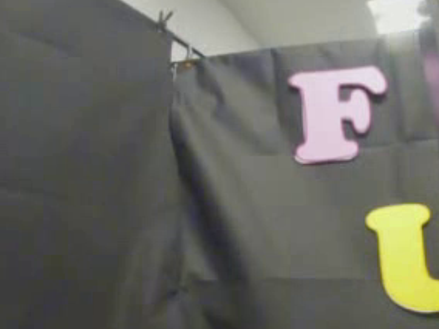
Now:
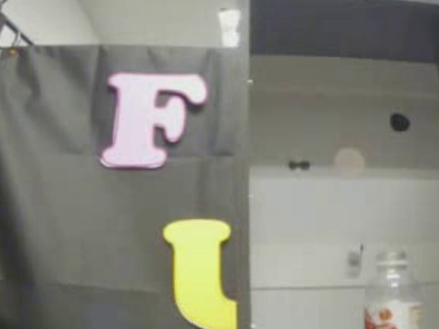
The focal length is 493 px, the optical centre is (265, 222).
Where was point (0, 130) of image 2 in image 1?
[194, 139]
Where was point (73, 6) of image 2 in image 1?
[229, 15]
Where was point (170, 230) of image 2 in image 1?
[372, 218]
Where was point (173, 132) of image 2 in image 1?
[361, 123]
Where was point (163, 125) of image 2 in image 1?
[349, 118]
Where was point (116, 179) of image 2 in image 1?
[313, 174]
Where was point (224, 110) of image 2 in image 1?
[406, 97]
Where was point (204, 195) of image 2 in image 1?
[401, 181]
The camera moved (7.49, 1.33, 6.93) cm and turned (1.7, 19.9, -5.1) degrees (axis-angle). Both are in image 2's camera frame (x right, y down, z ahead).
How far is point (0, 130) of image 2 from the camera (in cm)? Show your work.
Same point in image 1: (194, 139)
Lens distortion: too large to triangulate
Depth ≈ 125.3 cm
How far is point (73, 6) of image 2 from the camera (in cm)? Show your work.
Same point in image 1: (229, 15)
Lens distortion: too large to triangulate
Depth ≈ 306.2 cm
